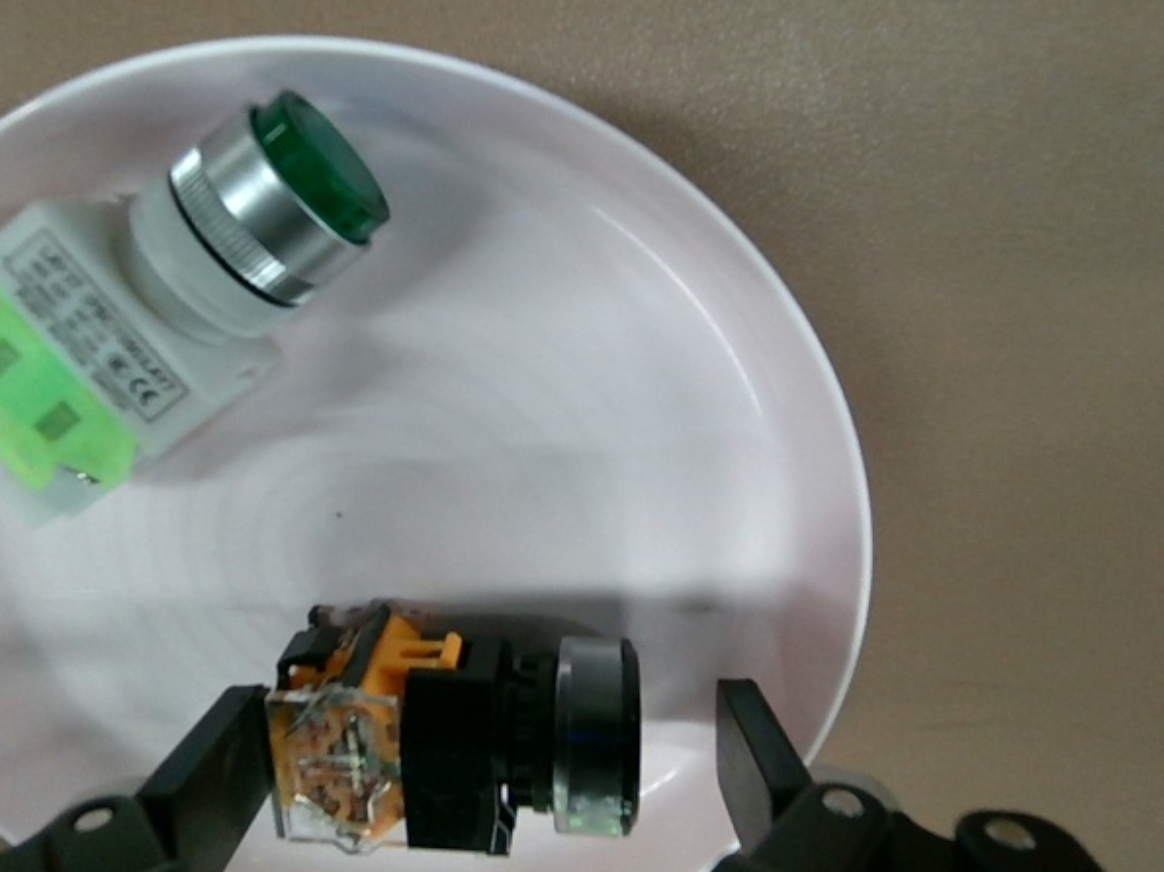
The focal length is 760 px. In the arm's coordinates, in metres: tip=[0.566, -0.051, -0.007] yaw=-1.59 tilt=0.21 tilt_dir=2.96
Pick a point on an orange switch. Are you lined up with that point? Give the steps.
Orange switch: pixel (462, 740)
Where the gripper would land: (492, 694)
Offset right in the picture ~ -0.003 m
Offset up in the picture ~ 0.013 m, after correcting for the viewing angle (in raw pixels, the point is below the landing spot)
Picture right, in the arm's axes = (cos(yaw), sin(yaw)) = (cos(-1.59), sin(-1.59)) = (-0.019, -1.000)
Picture up, in the arm's axes = (-sin(yaw), cos(yaw)) = (1.000, -0.019)
Move = offset right * picture right + offset up * picture up = -0.003 * (-0.019, -1.000) + 0.013 * (1.000, -0.019) = (0.013, 0.003) m
Target = tip + move = (0.566, -0.051) + (0.013, 0.003) = (0.579, -0.048) m
Length of the move = sqrt(0.013**2 + 0.003**2) = 0.013 m
Lined up (within 0.02 m)? 0.013 < 0.02, so yes
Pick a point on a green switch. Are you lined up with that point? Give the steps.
Green switch: pixel (169, 319)
Where the gripper would land: (492, 694)
Offset right in the picture ~ -0.043 m
Offset up in the picture ~ 0.088 m
Picture right, in the arm's axes = (cos(yaw), sin(yaw)) = (cos(-1.59), sin(-1.59)) = (-0.019, -1.000)
Picture up, in the arm's axes = (-sin(yaw), cos(yaw)) = (1.000, -0.019)
Move = offset right * picture right + offset up * picture up = -0.043 * (-0.019, -1.000) + 0.088 * (1.000, -0.019) = (0.089, 0.041) m
Target = tip + move = (0.566, -0.051) + (0.089, 0.041) = (0.655, -0.010) m
Length of the move = sqrt(0.089**2 + 0.041**2) = 0.098 m
Lined up (within 0.02 m)? 0.098 >= 0.02, so no
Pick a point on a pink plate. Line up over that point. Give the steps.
Pink plate: pixel (775, 458)
Where the gripper would land: (492, 694)
Offset right in the picture ~ 0.054 m
Offset up in the picture ~ 0.058 m
Picture right, in the arm's axes = (cos(yaw), sin(yaw)) = (cos(-1.59), sin(-1.59)) = (-0.019, -1.000)
Picture up, in the arm's axes = (-sin(yaw), cos(yaw)) = (1.000, -0.019)
Move = offset right * picture right + offset up * picture up = 0.054 * (-0.019, -1.000) + 0.058 * (1.000, -0.019) = (0.057, -0.055) m
Target = tip + move = (0.566, -0.051) + (0.057, -0.055) = (0.623, -0.106) m
Length of the move = sqrt(0.057**2 + (-0.055)**2) = 0.079 m
Lined up before moving (within 0.02 m)? 0.079 >= 0.02, so no
